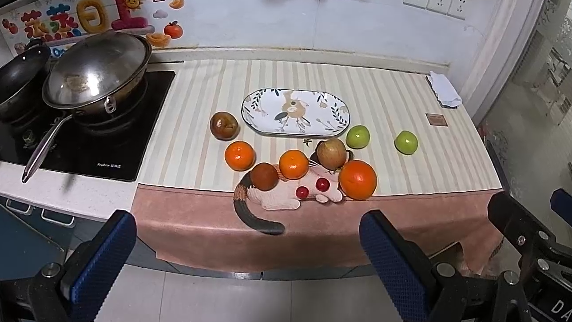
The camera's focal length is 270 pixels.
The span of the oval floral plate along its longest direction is 11.0 in.
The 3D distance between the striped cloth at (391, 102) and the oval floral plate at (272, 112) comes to 14.7 in.
